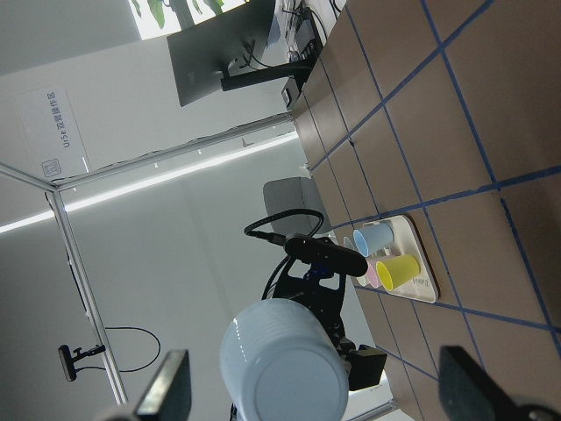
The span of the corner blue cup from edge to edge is 69 millimetres.
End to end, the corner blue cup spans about 106 millimetres.
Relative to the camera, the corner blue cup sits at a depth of 1043 millimetres.
